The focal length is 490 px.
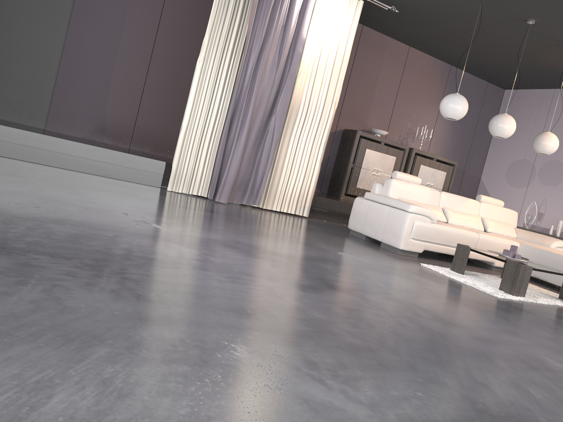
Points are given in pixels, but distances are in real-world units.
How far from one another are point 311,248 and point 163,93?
3.45 metres

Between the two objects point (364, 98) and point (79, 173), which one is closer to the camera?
point (79, 173)

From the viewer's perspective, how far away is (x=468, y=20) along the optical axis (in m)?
6.33

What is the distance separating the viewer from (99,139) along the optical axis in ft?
20.0

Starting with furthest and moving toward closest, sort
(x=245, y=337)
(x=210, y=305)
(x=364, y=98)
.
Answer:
(x=364, y=98) > (x=210, y=305) > (x=245, y=337)

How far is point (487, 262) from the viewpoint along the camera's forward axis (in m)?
5.73

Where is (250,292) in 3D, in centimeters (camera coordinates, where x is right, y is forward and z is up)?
(-14, 225, -49)

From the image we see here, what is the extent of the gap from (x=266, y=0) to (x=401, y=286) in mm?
3599

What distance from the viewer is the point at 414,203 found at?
222 inches

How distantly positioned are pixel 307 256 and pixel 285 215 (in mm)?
2460

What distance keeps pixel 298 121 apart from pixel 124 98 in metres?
2.22

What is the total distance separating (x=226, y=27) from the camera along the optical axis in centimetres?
541

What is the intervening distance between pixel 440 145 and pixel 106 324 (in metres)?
8.06

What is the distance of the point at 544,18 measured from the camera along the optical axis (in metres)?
5.70

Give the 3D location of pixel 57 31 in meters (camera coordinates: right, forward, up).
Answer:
(-2.62, 5.70, 1.82)

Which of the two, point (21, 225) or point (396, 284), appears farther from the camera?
point (396, 284)

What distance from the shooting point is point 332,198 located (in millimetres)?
6870

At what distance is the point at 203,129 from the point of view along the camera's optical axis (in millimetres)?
5452

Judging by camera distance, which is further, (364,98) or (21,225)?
(364,98)

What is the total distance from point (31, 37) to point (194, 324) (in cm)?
516

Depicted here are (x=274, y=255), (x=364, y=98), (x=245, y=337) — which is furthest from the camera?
(x=364, y=98)

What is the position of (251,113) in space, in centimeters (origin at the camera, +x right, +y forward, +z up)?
(-34, 549, 83)

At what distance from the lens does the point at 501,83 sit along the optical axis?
887cm
